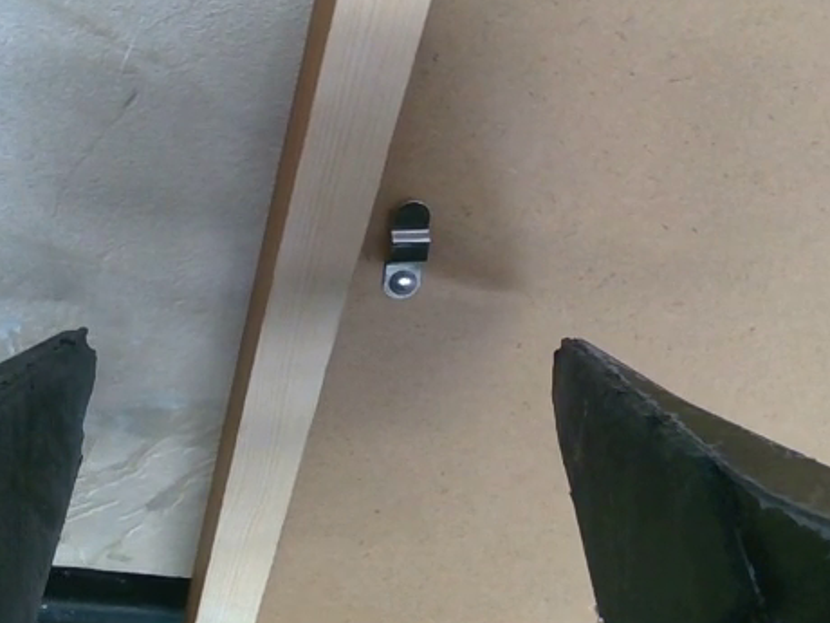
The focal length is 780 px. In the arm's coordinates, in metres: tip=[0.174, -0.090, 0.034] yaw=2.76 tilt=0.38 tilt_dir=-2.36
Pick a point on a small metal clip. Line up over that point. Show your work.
Small metal clip: pixel (408, 217)
Spot straight below the gripper: (314, 301)
Offset right in the image ≈ 0.020 m
Offset up in the image ≈ 0.018 m
Image right, in the arm's axes = (cos(yaw), sin(yaw)) = (cos(2.76), sin(2.76)) = (-0.928, 0.372)
Image up, in the arm's axes = (-sin(yaw), cos(yaw)) = (-0.372, -0.928)
Move = offset right * image right + offset up * image up = 0.020 * (-0.928, 0.372) + 0.018 * (-0.372, -0.928) = (-0.025, -0.009) m
Target = tip + move = (0.174, -0.090) + (-0.025, -0.009) = (0.149, -0.099) m
Distance to move = sqrt((-0.025)^2 + (-0.009)^2) = 0.027 m
Lined up before moving (within 0.02 m)? 0.027 >= 0.02, so no
